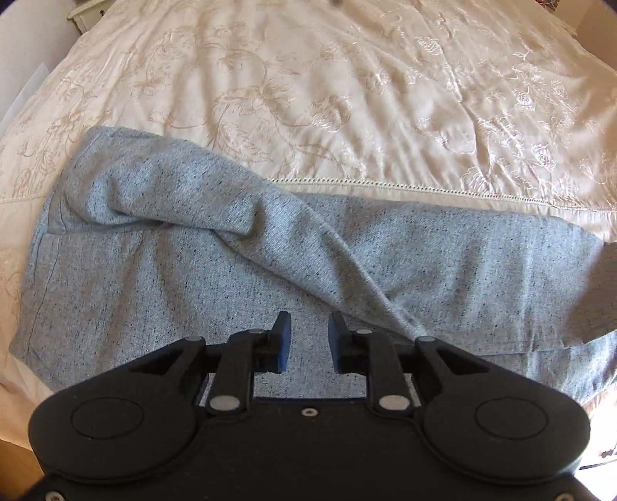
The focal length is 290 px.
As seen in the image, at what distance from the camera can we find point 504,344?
8.80 inches

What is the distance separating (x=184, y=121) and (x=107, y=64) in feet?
0.94

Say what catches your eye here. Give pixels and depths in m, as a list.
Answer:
- bed [347,96]: 0.296 m

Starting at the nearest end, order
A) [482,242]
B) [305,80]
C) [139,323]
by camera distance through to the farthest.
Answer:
1. [139,323]
2. [482,242]
3. [305,80]

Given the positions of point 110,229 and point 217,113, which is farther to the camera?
point 217,113

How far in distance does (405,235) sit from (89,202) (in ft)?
1.01

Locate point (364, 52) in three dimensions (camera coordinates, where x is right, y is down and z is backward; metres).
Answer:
(0.074, -0.278, -0.327)

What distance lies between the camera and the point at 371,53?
0.33 m

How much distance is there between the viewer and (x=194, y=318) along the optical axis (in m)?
0.21

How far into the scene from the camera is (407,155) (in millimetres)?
275

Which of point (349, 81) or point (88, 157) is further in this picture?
point (349, 81)

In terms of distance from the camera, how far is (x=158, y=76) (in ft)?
1.01

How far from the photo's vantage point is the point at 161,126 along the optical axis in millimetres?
274

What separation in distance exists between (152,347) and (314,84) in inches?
12.81

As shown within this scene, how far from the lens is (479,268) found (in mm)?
240

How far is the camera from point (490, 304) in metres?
0.23

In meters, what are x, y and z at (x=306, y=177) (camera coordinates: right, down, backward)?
(-0.005, -0.069, -0.262)

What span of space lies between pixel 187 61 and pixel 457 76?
1.305 feet
